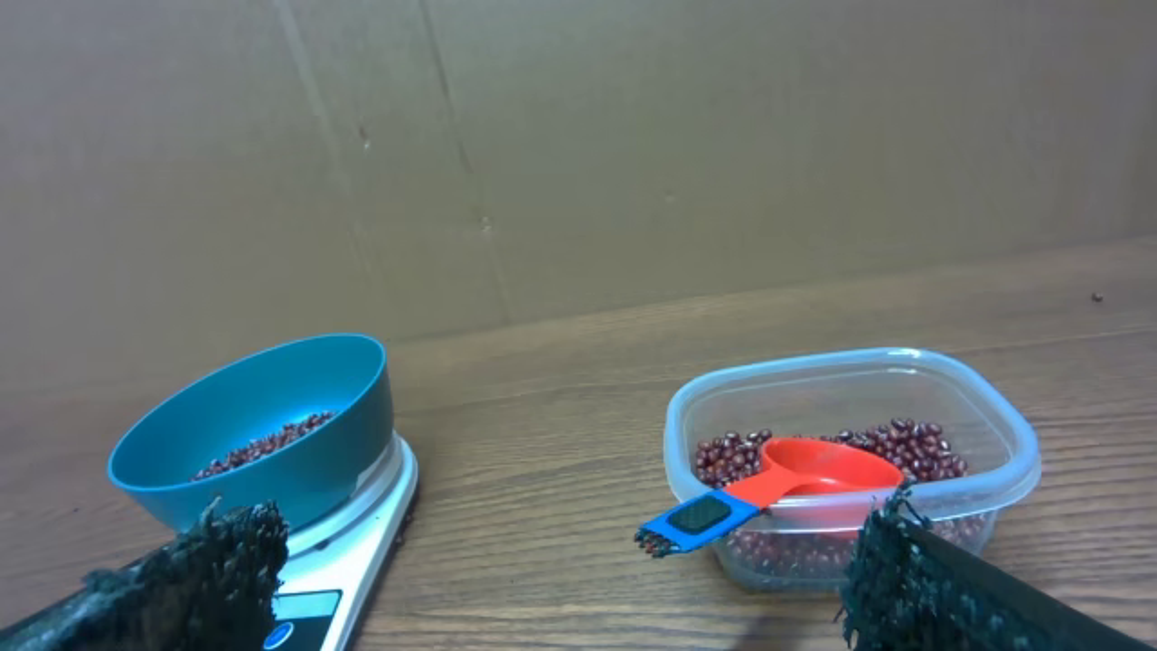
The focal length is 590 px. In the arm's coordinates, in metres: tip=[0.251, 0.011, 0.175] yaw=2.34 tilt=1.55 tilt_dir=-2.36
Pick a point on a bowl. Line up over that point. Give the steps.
Bowl: at (319, 373)
Spot straight below the gripper: below the picture
Gap right in the picture ≈ -0.224 m
Gap up in the picture ≈ 0.311 m
Picture right, in the arm's axes = (cos(yaw), sin(yaw)) = (cos(2.34), sin(2.34)) = (-0.696, 0.718)
Picture up, in the arm's axes = (-sin(yaw), cos(yaw)) = (-0.718, -0.696)
Move = gap right × picture right + gap up × picture up = -0.224 × (-0.696, 0.718) + 0.311 × (-0.718, -0.696) = (-0.067, -0.377) m
Goal = tip + move = (0.251, 0.011) + (-0.067, -0.377) = (0.184, -0.366) m
Length of the move = √((-0.067)² + (-0.377)²) = 0.383 m
Already lined up (within 0.02 m)? 0.383 ≥ 0.02, so no
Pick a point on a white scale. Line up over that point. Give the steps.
White scale: at (338, 550)
Spot straight below the gripper: below the picture
Gap right in the picture ≈ -0.178 m
Gap up in the picture ≈ 0.182 m
Picture right, in the arm's axes = (cos(yaw), sin(yaw)) = (cos(2.34), sin(2.34)) = (-0.696, 0.718)
Picture up, in the arm's axes = (-sin(yaw), cos(yaw)) = (-0.718, -0.696)
Move = gap right × picture right + gap up × picture up = -0.178 × (-0.696, 0.718) + 0.182 × (-0.718, -0.696) = (-0.007, -0.254) m
Goal = tip + move = (0.251, 0.011) + (-0.007, -0.254) = (0.244, -0.243) m
Length of the move = √((-0.007)² + (-0.254)²) = 0.254 m
Already lined up (within 0.02 m)? 0.254 ≥ 0.02, so no
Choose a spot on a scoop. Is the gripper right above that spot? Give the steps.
Scoop: at (814, 467)
Spot straight below the gripper: below the picture
Gap right in the picture ≈ 0.090 m
Gap up in the picture ≈ 0.155 m
Picture right, in the arm's axes = (cos(yaw), sin(yaw)) = (cos(2.34), sin(2.34)) = (-0.696, 0.718)
Picture up, in the arm's axes = (-sin(yaw), cos(yaw)) = (-0.718, -0.696)
Move = gap right × picture right + gap up × picture up = 0.090 × (-0.696, 0.718) + 0.155 × (-0.718, -0.696) = (-0.174, -0.043) m
Goal = tip + move = (0.251, 0.011) + (-0.174, -0.043) = (0.077, -0.032) m
Length of the move = √((-0.174)² + (-0.043)²) = 0.179 m
Lined up (within 0.02 m)? 0.179 ≥ 0.02, so no
